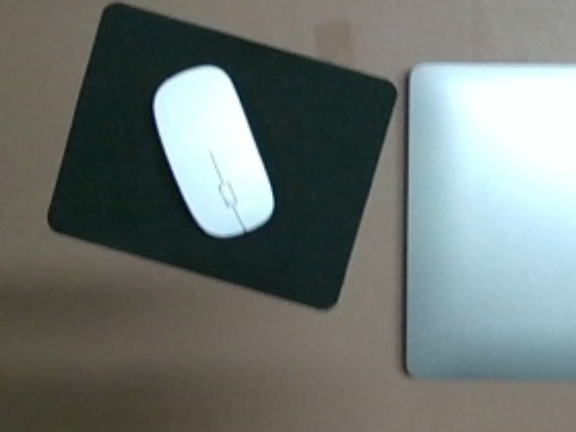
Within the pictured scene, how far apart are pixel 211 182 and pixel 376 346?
0.156m

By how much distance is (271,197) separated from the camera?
53.2cm

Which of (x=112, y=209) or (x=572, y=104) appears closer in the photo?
(x=572, y=104)

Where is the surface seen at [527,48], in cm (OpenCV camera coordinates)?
(15.9, -11.1, 51.7)

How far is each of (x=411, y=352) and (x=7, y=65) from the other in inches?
13.18

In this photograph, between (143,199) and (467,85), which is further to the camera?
(143,199)

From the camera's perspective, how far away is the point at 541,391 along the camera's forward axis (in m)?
0.533

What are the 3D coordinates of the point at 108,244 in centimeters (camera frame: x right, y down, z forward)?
(-12.1, 1.9, 55.9)

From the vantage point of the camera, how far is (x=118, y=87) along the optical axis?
55.0cm

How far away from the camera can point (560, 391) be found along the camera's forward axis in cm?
53.1

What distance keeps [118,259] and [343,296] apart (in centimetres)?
15.5

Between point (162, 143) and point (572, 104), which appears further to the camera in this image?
point (162, 143)

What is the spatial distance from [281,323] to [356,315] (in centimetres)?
5.1

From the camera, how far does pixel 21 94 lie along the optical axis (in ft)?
1.833

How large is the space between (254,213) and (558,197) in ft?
0.659

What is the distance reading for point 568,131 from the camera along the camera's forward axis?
0.513m

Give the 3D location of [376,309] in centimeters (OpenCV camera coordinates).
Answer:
(6.1, 6.3, 54.2)

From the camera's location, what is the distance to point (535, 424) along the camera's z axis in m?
0.535

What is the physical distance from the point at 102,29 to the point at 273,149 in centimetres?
14.0

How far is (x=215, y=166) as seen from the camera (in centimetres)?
52.5

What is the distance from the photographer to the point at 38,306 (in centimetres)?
56.9
